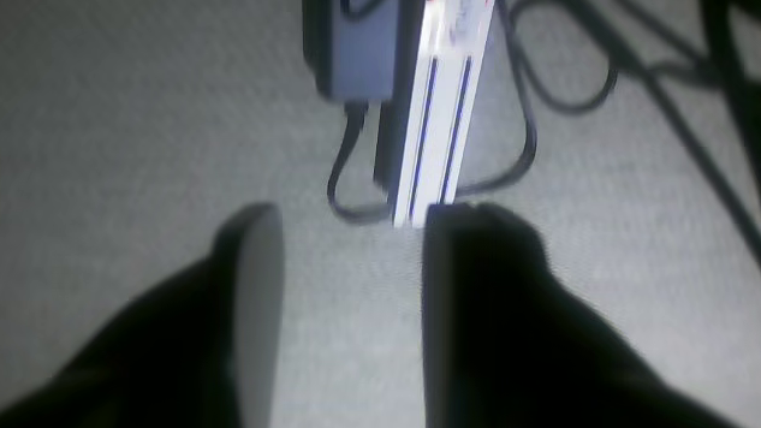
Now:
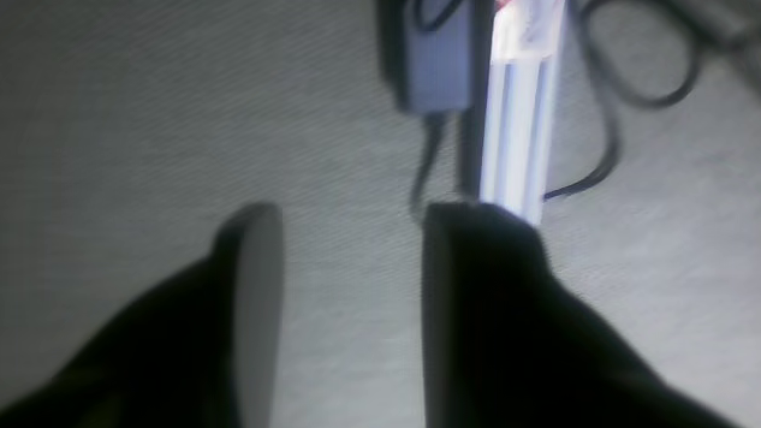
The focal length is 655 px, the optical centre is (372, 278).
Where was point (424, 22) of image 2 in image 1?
[352, 8]
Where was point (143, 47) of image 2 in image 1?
[44, 0]
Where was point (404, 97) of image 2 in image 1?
[327, 83]
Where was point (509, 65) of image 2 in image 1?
[435, 59]
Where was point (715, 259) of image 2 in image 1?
[613, 262]
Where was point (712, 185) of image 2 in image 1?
[616, 193]
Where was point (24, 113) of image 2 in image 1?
out of view
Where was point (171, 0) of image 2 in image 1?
out of view
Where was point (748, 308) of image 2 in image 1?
[638, 309]
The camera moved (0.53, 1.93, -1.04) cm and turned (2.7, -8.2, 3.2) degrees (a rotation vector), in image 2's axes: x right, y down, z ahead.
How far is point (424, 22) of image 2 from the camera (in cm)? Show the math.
Same point in image 1: (352, 8)
Lens distortion: small
Corrected for the turn = (352, 8) rotated by (-2.7, 8.2, -3.2) degrees = (431, 41)
Shift in y = 41 - 22 = 19 px
Pixels from centre = 41 - 278 = -237 px
Depth = (focal length · move down - pixels from centre · move ahead) / shift = (655 · 1.93 - (-237) · (-1.04)) / 19 = (1264.15 - 246.48) / 19 = 1017.67 / 19 = 53.6 cm
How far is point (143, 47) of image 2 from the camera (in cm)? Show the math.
Same point in image 1: (44, 0)
Lens distortion: small
Corrected for the turn = (44, 0) rotated by (-2.7, 8.2, -3.2) degrees = (146, 65)
Shift in y = 65 - 47 = 18 px
Pixels from centre = 65 - 278 = -213 px
Depth = (focal length · move down - pixels from centre · move ahead) / shift = (655 · 1.93 - (-213) · (-1.04)) / 18 = (1264.15 - 221.52) / 18 = 1042.63 / 18 = 57.9 cm
